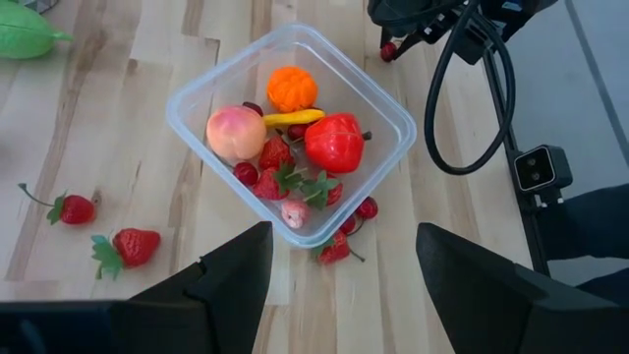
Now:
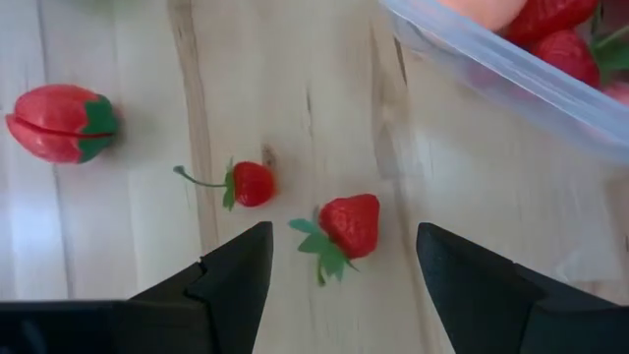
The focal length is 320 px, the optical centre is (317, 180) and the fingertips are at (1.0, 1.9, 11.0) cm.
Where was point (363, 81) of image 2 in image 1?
[176, 167]
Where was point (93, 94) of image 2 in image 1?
out of view
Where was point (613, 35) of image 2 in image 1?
[293, 173]
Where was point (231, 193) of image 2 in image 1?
[57, 212]
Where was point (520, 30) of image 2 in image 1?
[259, 161]
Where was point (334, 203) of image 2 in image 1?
[128, 230]
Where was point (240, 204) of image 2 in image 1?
[61, 220]
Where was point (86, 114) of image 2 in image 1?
out of view
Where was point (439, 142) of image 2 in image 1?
[213, 212]
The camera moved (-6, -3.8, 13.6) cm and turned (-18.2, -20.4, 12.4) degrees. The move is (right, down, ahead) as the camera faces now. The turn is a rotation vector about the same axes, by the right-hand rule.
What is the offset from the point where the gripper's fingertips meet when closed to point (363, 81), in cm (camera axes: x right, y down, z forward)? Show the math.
Match in image 1: (176, 167)
Lens distortion: small
Without the rotation = (176, 167) rotated by (18.2, 20.4, -12.4) degrees = (284, 84)
Disparity in x = 284 - 363 = -79 px
Pixels from centre = 284 - 317 = -33 px
Depth = (focal length * move right - pixels from centre * move ahead) / disparity = (320 * (-6) - (-33) * 13.6) / (-79) = (-1920 - (-448.8)) / (-79) = -1471.2 / (-79) = 18.6 cm
Right of the camera = (x - centre x) * depth / focal length = (363 - 317) * 18.6 / 320 = 2.7 cm
Down from the camera = (y - centre y) * depth / focal length = (81 - 180) * 18.6 / 320 = -5.8 cm
From the fingertips = (right, down, depth) - fingertips = (2.7, -5.8, 18.6) - (1.0, 1.9, 11.0) = (1.7, -7.7, 7.6) cm
Between the fingers? no
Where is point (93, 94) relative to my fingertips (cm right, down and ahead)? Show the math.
Match in image 1: out of view, so can't triangulate
Depth: about 18.3 cm
Right of the camera: about -13.0 cm
Down from the camera: about -5.0 cm
From the fingertips = (right, down, depth) - fingertips = (-13.0, -5.0, 18.3) - (1.0, 1.9, 11.0) = (-14.0, -6.9, 7.3) cm
Between the fingers? no
